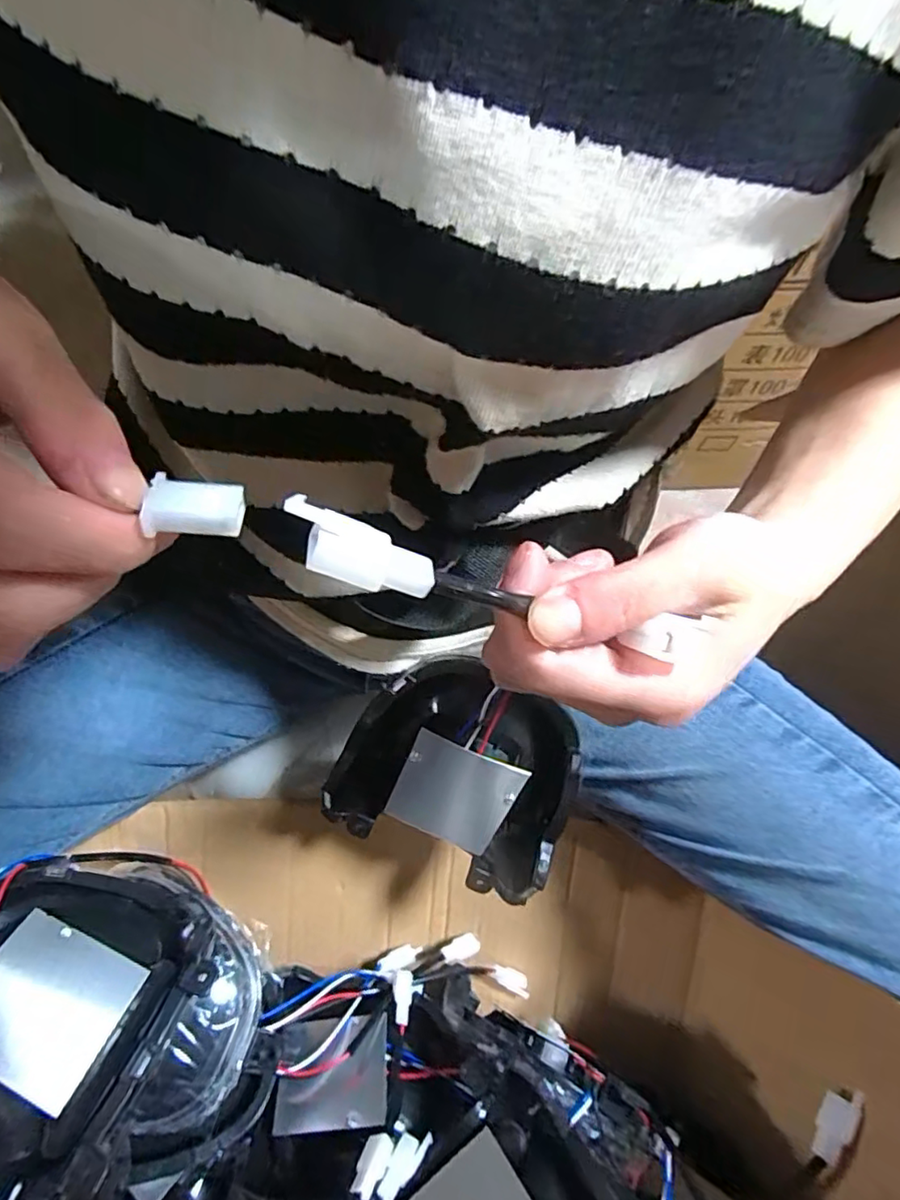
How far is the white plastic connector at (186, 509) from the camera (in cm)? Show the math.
Edges: (141, 504), (243, 519)
True size ≈ 2.2 cm
Size in pixels = √((243 - 141)² + (519 - 504)²) = 103 px
Focal length ≈ 600 px
Depth = focal length × true size / size in pixels = 600 × 2.2 / 103 = 12.8 cm
